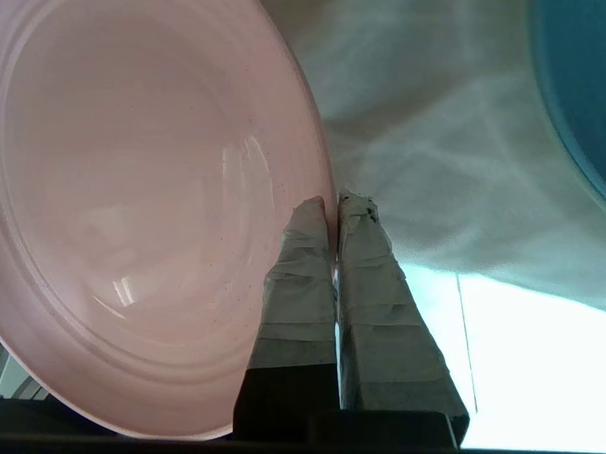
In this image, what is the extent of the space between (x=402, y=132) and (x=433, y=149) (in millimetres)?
15

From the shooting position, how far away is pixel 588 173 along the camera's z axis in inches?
6.35

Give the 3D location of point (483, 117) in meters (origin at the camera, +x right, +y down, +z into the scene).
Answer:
(0.072, -0.044, 0.162)

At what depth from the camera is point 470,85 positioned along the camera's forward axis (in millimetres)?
160

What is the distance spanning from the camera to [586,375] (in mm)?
594

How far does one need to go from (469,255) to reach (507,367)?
1.787 feet

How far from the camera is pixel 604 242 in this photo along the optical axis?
0.17 metres

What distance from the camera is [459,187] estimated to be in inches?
6.89

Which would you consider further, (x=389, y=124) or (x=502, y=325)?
(x=502, y=325)

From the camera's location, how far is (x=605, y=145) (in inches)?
6.20

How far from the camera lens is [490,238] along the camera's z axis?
17.9cm

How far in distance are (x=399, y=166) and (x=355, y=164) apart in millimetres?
20

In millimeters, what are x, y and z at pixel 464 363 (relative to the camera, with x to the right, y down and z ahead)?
(259, 218, 645)

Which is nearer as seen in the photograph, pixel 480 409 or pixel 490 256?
pixel 490 256

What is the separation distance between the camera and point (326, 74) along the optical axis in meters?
0.17

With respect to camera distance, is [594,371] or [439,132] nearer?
[439,132]
